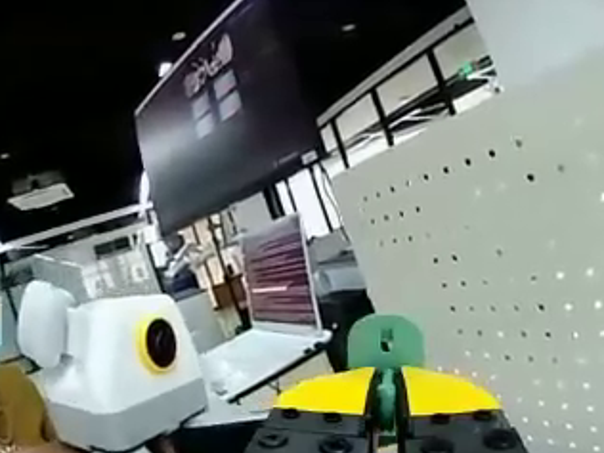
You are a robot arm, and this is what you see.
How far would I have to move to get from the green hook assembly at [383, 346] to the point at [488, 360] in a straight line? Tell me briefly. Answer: Around 27.4 cm.
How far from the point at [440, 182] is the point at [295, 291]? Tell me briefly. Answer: It's about 53.3 cm.
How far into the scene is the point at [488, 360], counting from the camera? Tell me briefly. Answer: That's 34.3 cm.
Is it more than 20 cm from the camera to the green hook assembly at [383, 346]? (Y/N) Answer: N
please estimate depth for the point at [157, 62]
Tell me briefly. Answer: Its depth is about 316.2 cm.
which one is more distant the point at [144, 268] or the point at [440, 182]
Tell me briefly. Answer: I'd go with the point at [144, 268].
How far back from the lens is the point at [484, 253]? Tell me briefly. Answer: I'd estimate 31.1 cm.
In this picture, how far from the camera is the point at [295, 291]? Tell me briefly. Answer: 81.8 cm or so.
